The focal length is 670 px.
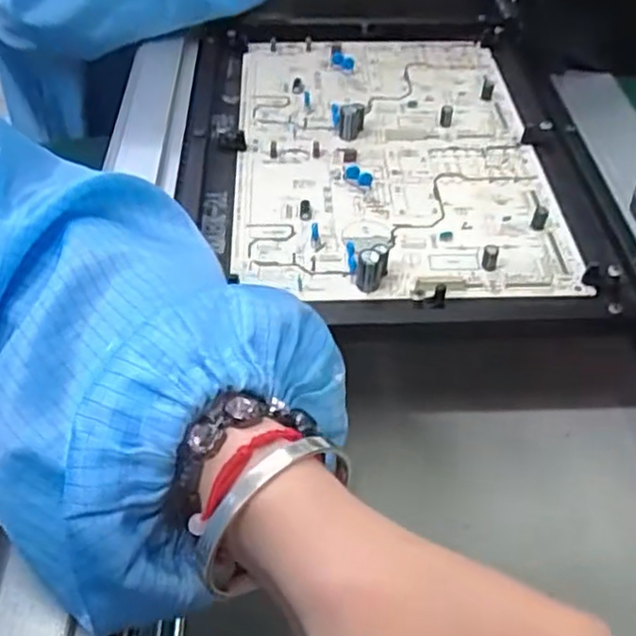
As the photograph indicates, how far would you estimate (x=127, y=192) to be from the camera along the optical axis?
0.951 ft

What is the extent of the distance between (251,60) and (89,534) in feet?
1.377

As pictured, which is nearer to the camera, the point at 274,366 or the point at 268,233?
the point at 274,366

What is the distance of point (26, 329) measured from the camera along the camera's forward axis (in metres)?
0.230

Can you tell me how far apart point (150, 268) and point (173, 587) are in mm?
116

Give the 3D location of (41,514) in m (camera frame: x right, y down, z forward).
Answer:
(-0.092, 0.065, 0.222)

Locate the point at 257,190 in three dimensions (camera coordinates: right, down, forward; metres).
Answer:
(-0.038, -0.080, 0.419)

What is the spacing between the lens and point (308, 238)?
1.267 feet

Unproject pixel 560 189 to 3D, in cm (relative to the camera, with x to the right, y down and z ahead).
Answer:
(15.5, -8.2, 42.7)

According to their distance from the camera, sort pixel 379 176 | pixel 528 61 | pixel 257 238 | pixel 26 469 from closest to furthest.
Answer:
1. pixel 26 469
2. pixel 257 238
3. pixel 379 176
4. pixel 528 61

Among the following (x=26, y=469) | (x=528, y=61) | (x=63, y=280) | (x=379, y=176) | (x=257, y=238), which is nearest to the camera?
(x=26, y=469)

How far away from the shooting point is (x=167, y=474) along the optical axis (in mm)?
206

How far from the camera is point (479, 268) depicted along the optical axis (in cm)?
37.4

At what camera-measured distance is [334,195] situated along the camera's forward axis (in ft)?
1.355

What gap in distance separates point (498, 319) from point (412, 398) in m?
0.097

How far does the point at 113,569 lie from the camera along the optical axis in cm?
20.3

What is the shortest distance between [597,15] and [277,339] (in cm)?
42.0

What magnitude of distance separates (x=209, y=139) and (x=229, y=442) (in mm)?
294

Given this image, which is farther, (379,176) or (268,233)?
(379,176)

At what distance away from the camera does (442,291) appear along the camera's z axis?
1.144ft

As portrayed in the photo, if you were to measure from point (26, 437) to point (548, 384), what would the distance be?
309mm

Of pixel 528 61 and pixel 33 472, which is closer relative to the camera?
pixel 33 472

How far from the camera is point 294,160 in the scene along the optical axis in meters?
0.438
